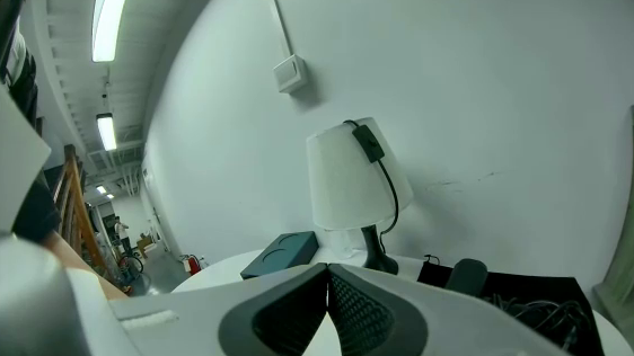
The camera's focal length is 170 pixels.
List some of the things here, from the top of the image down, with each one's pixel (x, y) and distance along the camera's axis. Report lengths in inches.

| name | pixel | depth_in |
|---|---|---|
| white wall switch box | [290, 76] | 17.4 |
| white table lamp | [355, 179] | 10.6 |
| dark teal box | [289, 250] | 20.2 |
| red fire extinguisher | [192, 265] | 61.5 |

